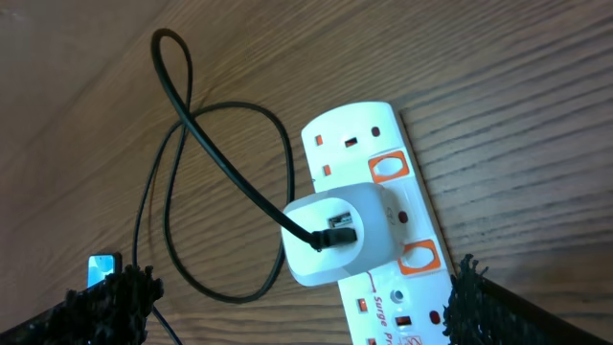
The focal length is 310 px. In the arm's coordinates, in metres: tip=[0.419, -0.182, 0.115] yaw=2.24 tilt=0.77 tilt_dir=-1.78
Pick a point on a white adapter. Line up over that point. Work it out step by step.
White adapter: at (356, 206)
Spot straight below the gripper: (379, 258)
Error right in the image ≈ -0.009 m
Error up in the image ≈ 0.025 m
Image right, in the arm's axes = (cos(yaw), sin(yaw)) = (cos(2.24), sin(2.24)) = (-0.620, 0.784)
Image up, in the arm's axes = (-sin(yaw), cos(yaw)) = (-0.784, -0.620)
Move = error right × image right + error up × image up = -0.009 × (-0.620, 0.784) + 0.025 × (-0.784, -0.620) = (-0.014, -0.023) m
Goal = tip + move = (0.419, -0.182) + (-0.014, -0.023) = (0.405, -0.205) m
Distance to move = √((-0.014)² + (-0.023)²) = 0.027 m
Lined up already (within 0.02 m)? 0.027 ≥ 0.02, so no
